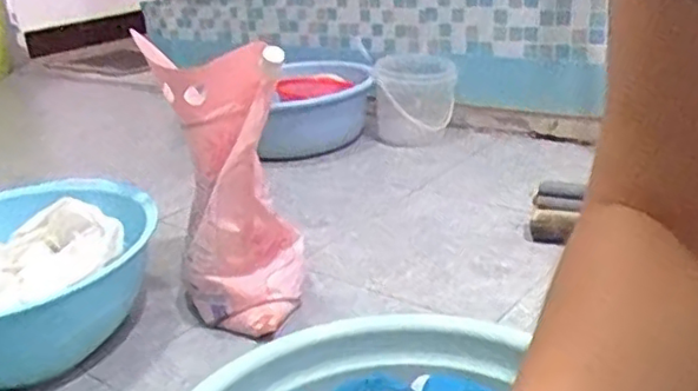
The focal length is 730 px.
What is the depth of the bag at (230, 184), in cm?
82.9
